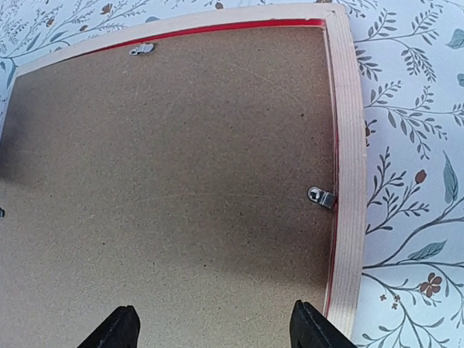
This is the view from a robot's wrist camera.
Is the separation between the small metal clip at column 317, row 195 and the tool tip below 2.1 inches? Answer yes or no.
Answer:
no
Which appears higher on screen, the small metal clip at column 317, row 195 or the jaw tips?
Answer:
the small metal clip at column 317, row 195
